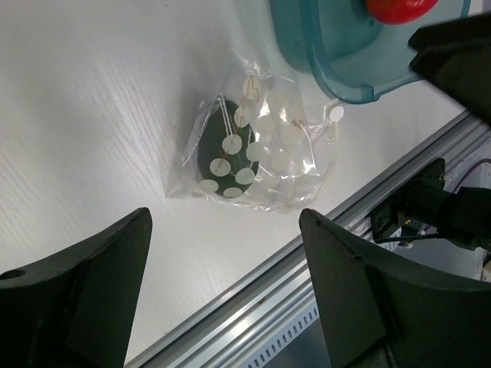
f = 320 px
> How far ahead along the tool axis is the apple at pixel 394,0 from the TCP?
roughly 28.6 cm
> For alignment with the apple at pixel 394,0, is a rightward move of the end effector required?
yes
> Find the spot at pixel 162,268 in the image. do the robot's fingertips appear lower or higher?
higher
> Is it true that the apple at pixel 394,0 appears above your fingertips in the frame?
yes
